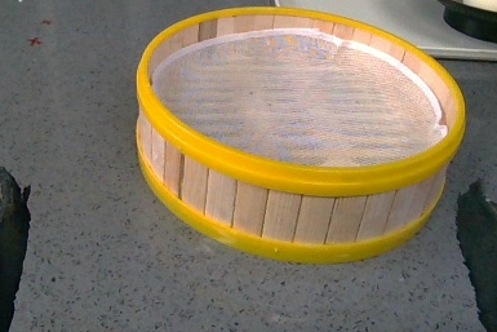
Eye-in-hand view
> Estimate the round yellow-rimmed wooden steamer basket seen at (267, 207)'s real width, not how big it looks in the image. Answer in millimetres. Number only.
200
